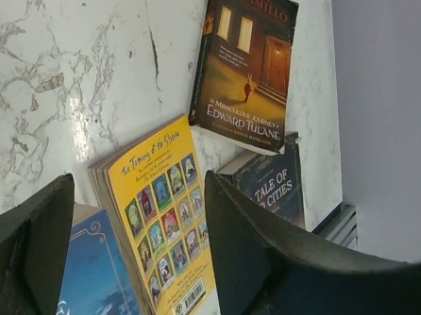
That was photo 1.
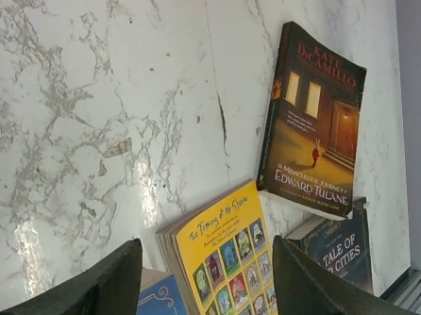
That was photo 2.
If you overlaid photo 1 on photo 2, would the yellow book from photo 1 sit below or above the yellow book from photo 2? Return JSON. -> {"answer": "above"}
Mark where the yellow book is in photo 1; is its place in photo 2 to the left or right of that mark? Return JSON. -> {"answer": "right"}
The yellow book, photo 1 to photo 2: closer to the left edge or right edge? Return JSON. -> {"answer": "right edge"}
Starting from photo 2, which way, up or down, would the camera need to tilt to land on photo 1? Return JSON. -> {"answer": "down"}
